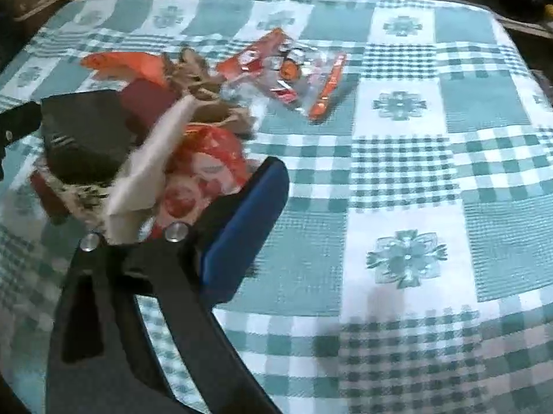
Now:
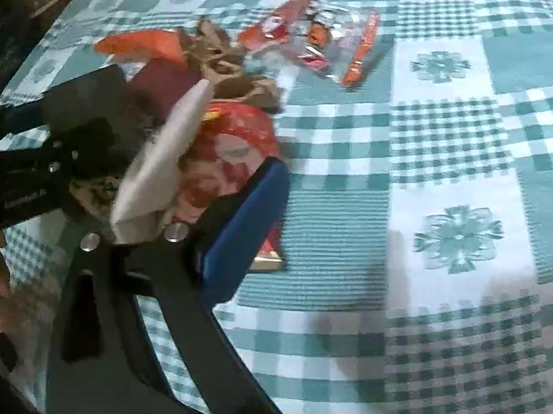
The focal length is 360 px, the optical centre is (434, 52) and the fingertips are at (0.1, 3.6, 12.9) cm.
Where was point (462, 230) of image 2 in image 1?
[411, 251]
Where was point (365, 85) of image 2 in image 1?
[329, 119]
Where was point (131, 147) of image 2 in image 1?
[117, 158]
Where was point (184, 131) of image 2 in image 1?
[169, 142]
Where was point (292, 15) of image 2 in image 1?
[267, 50]
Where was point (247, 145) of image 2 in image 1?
[221, 164]
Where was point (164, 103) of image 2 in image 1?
[148, 119]
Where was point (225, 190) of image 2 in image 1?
[200, 203]
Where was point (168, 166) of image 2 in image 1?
[154, 177]
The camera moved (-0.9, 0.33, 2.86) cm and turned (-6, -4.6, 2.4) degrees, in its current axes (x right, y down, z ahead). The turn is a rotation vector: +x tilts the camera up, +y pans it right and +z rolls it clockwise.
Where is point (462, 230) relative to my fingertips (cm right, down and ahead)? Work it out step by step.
Same point in image 1: (411, 251)
Lens distortion: too large to triangulate
Depth ≈ 18.5 cm
Right of the camera ≈ 1.6 cm
Down from the camera ≈ 10.1 cm
From the fingertips = (right, down, depth) − fingertips = (1.6, 10.1, 18.5) − (0.1, 3.6, 12.9) = (1.5, 6.5, 5.6) cm
Would closing now pinch that exact spot? no
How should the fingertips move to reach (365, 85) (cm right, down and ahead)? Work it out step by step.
Same point in image 1: (329, 119)
Lens distortion: small
Corrected for the turn = (329, 119) rotated by (6, 4.6, -2.4) degrees = (363, 83)
Disparity in x = 363 − 365 = -2 px, too small to triangulate
Depth ≈ 27.7 cm
Right of the camera = (x − centre x) × depth ÷ focal length = (365 − 434) × 27.7 ÷ 360 = -5.3 cm
Down from the camera = (y − centre y) × depth ÷ focal length = (85 − 52) × 27.7 ÷ 360 = 2.5 cm
From the fingertips = (right, down, depth) − fingertips = (-5.3, 2.5, 27.7) − (0.1, 3.6, 12.9) = (-5.4, -1.1, 14.8) cm
Would closing now pinch that exact spot? no
